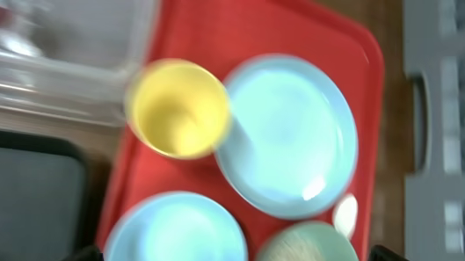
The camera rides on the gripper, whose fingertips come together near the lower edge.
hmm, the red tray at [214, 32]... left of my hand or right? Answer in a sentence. Relative to the end effector, the red tray falls on the left.
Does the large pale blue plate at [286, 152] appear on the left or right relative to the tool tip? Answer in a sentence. Relative to the end effector, the large pale blue plate at [286, 152] falls on the right.
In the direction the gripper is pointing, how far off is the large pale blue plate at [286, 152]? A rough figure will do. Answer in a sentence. The fingertips would draw even with the large pale blue plate at [286, 152] after a forward move of 24 cm.
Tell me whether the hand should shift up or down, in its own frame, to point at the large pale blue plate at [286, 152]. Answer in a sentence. In the gripper's frame, pointing straight at the large pale blue plate at [286, 152] requires the gripper to move down.
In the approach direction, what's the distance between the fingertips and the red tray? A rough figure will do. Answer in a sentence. The approach-axis offset between the TCP and the red tray is 29 cm.
